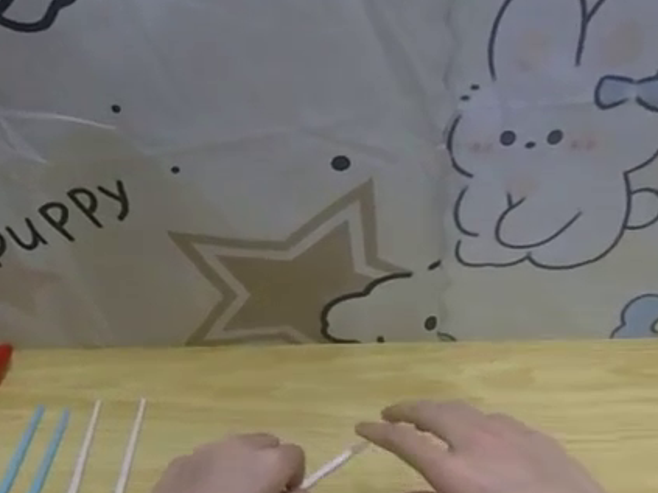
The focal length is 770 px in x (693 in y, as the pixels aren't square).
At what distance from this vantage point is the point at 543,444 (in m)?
0.425

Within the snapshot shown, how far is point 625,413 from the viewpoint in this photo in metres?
0.632

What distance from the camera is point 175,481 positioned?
0.383 metres

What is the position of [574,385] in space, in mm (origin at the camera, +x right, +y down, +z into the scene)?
(209, 133, 659)

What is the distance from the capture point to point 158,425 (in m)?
0.607

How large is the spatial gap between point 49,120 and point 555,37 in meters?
0.343

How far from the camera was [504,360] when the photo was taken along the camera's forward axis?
68.7cm

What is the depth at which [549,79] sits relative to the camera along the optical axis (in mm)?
560

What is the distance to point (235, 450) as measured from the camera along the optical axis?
40.0 centimetres

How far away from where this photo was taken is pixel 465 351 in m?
0.696

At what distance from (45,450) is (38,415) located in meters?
0.043

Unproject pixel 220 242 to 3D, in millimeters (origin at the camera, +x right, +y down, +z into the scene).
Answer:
(-86, -3, 611)

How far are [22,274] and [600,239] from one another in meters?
0.475

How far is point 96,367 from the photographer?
669mm

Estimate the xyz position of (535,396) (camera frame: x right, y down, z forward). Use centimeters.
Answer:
(17.3, 14.1, 64.5)
